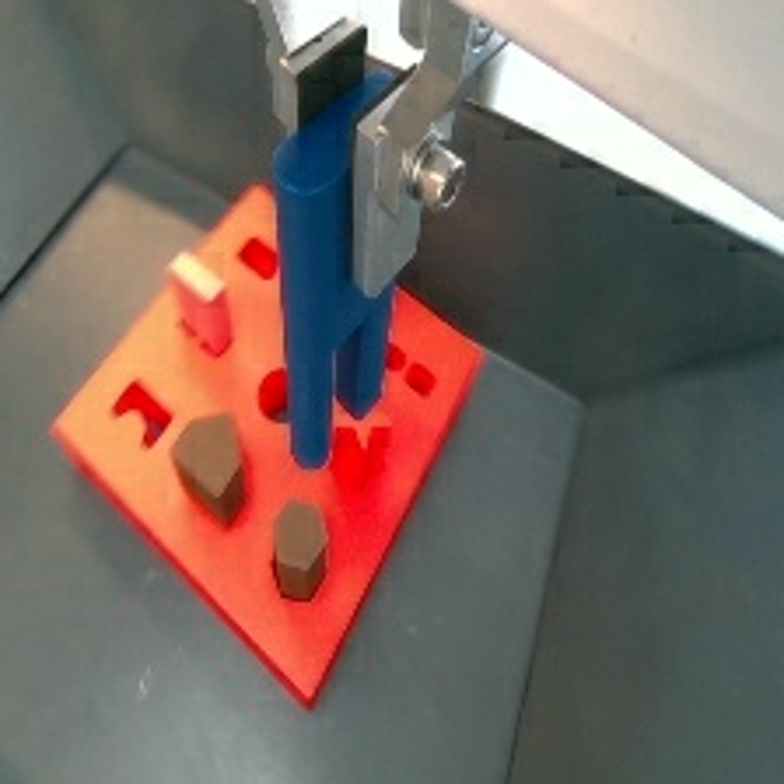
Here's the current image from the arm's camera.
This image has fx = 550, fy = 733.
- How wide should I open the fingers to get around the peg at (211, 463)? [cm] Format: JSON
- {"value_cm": 4.0}
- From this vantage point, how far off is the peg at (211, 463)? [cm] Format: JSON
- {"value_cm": 32.8}
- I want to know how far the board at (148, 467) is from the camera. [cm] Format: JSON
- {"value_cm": 37.8}
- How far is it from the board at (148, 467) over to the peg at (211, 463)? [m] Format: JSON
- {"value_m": 0.075}
